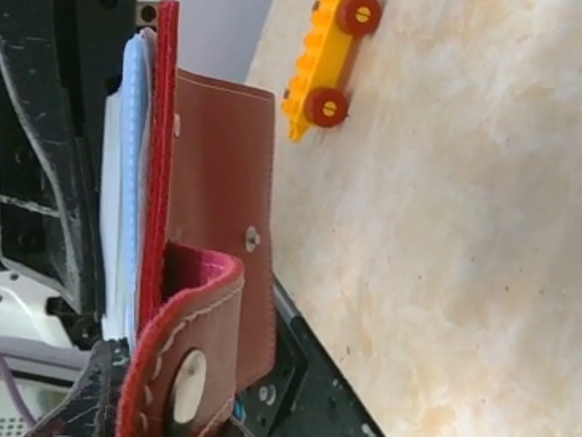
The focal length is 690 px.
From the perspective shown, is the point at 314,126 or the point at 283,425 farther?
the point at 314,126

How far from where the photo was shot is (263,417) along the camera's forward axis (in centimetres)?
47.6

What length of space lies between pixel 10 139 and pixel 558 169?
21.8cm

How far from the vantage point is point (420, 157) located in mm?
399

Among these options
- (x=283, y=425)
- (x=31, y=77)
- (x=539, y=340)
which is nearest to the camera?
(x=31, y=77)

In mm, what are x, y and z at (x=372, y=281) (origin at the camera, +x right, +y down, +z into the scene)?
(45, 37, 411)

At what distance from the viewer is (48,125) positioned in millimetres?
213

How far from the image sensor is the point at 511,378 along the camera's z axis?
0.977ft

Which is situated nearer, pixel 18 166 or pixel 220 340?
pixel 220 340

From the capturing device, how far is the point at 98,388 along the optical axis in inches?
4.10

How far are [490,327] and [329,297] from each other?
15.1 cm

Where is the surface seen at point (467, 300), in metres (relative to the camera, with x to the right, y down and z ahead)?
(0.079, 0.038, 0.334)

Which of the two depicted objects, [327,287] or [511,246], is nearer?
[511,246]

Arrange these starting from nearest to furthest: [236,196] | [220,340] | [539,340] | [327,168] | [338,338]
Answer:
[220,340], [236,196], [539,340], [338,338], [327,168]

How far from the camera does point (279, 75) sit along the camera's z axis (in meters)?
0.635

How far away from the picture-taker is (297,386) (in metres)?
0.454

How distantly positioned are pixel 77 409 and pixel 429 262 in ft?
0.946

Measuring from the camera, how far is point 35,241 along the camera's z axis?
0.227m

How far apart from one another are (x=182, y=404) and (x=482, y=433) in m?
0.244

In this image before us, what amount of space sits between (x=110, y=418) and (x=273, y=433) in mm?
393

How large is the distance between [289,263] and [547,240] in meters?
0.244

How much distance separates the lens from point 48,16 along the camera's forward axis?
0.223 meters

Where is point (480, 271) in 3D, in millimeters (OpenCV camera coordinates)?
(84, 25, 330)
